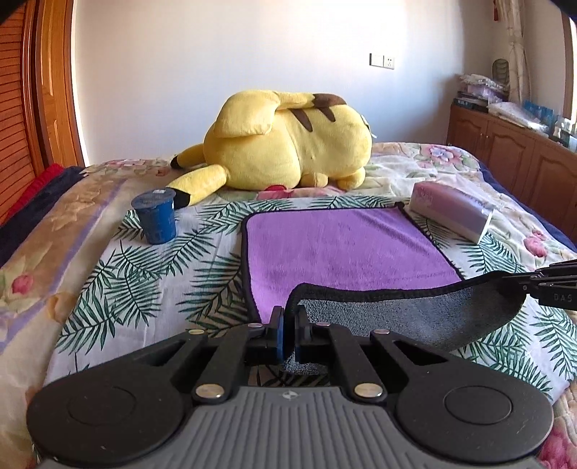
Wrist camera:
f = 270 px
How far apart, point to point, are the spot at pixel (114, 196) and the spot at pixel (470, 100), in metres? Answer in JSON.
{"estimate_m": 1.93}
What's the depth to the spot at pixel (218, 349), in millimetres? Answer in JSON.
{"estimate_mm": 80}
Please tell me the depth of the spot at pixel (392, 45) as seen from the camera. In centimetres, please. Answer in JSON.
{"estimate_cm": 119}
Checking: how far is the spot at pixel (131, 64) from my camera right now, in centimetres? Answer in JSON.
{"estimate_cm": 105}
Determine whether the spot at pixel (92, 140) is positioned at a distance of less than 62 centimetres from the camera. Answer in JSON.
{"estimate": false}
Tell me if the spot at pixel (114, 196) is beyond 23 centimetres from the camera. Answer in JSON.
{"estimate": true}
